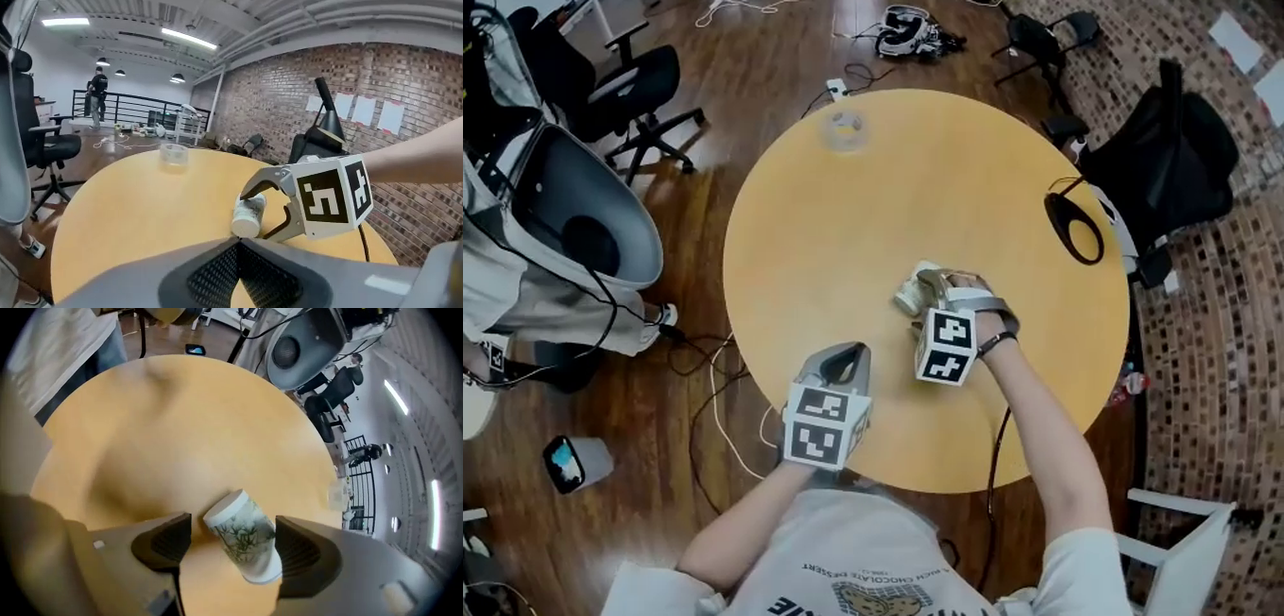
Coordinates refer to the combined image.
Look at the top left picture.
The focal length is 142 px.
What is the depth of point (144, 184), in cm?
33.9
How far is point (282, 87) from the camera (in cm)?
217.3
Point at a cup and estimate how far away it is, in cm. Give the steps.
Position in the image: (248, 213)
Edge pixels: (233, 213), (262, 217)
Size in pixels = √((262 - 233)² + (217 - 213)²) = 29 px
Real size ≈ 5.6 cm
Distance from the camera = focal length × real size / size in pixels = 142 × 5.6 / 29 = 27.4 cm
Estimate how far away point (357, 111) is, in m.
1.21
